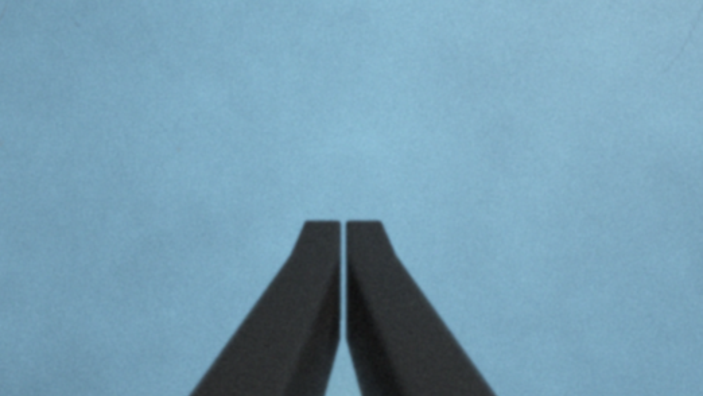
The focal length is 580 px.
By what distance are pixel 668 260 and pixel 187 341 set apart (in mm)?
158

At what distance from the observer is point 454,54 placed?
20.7cm

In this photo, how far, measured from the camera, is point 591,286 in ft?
0.60

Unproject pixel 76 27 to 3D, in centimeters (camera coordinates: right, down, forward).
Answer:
(-11.0, -6.8, 23.1)

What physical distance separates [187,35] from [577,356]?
0.18 metres

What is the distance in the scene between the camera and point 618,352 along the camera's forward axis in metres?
0.18

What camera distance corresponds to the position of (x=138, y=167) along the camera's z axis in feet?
0.70

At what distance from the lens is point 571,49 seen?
0.663ft

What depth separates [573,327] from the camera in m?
0.18

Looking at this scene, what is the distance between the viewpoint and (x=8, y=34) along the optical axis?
0.768 feet

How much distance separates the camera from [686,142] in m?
0.19

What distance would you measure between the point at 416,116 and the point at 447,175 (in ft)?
0.08

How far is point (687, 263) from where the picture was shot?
0.592ft

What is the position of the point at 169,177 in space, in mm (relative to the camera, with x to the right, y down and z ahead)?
(-66, -8, 210)

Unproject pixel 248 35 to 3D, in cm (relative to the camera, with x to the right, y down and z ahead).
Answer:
(-3.9, -6.2, 22.0)
